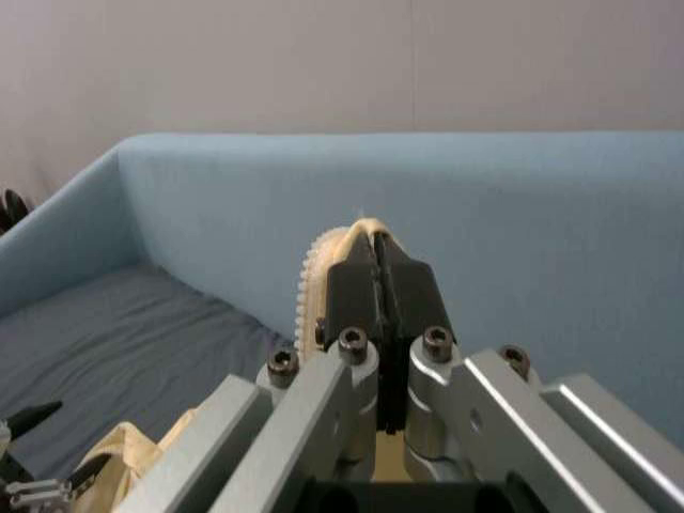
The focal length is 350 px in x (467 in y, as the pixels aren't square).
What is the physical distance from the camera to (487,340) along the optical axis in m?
0.589

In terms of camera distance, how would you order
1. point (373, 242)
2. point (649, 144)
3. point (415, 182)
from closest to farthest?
point (373, 242) < point (649, 144) < point (415, 182)

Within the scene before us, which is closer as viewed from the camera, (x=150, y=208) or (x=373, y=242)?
(x=373, y=242)

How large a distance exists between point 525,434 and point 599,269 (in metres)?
0.514

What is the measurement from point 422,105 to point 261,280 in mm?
531

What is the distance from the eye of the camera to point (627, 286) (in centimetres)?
45.2

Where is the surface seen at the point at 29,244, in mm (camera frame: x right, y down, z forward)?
(-1030, -28, 1153)

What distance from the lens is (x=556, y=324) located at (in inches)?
20.34

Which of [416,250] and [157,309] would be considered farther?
[157,309]

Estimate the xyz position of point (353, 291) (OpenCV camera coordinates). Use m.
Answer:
(0.005, 0.009, 0.114)

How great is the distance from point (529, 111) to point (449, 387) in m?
0.618

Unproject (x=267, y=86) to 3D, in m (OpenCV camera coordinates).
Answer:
(-0.185, -0.337, 0.921)

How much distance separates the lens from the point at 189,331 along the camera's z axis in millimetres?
915

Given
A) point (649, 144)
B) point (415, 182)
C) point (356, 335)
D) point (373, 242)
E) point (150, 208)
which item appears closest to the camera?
point (356, 335)

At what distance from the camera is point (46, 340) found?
0.930 meters

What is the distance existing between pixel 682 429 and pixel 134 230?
1593 mm

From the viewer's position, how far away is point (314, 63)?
32.01 inches

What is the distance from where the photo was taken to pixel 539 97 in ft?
1.879

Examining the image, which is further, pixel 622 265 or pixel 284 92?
pixel 284 92

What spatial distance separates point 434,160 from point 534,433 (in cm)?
55.4

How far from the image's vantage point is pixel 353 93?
77.6 centimetres

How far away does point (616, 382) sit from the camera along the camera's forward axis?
488 millimetres

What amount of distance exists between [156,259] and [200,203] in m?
0.435
